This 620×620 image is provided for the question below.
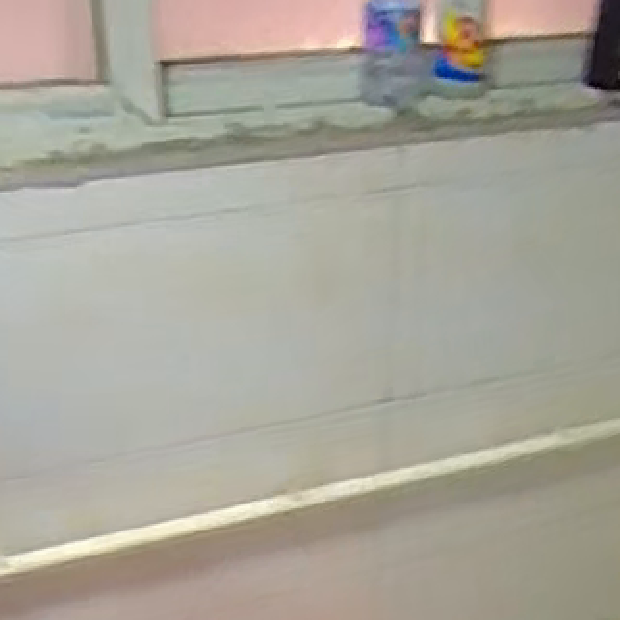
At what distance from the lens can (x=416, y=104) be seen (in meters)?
1.369

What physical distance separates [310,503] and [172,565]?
0.669ft

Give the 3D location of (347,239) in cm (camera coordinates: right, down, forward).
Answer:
(4.7, -8.6, 136.9)

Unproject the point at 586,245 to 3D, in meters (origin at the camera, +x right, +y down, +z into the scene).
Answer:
(0.387, -0.089, 1.530)

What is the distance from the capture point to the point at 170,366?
1.361 metres

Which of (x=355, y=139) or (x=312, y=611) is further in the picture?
(x=312, y=611)

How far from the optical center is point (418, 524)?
166.1 centimetres

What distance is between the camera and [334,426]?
1.463m

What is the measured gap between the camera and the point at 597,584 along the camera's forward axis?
6.142 feet

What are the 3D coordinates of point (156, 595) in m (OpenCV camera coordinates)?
(-0.209, 0.388, 1.454)

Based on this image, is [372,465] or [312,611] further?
[312,611]

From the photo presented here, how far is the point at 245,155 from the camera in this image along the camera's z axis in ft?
4.209

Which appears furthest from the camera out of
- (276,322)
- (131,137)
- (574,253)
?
(574,253)

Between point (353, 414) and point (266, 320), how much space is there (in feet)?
0.634

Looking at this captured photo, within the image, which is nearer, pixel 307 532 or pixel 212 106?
pixel 212 106

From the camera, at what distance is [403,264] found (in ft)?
4.692

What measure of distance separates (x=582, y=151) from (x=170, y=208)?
0.577 meters

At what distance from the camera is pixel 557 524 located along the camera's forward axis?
177.2cm

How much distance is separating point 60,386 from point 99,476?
127mm

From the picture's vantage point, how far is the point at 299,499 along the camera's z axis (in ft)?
4.745

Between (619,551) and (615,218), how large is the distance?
2.134 feet

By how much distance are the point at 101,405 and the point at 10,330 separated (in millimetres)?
148

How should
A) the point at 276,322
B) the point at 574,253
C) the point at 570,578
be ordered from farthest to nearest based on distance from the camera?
1. the point at 570,578
2. the point at 574,253
3. the point at 276,322
